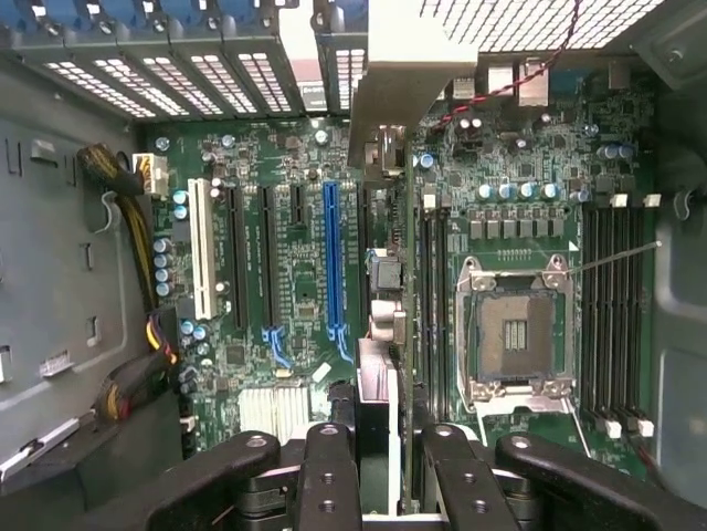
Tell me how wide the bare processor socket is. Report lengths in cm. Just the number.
7.8
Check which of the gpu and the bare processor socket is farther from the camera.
bare processor socket
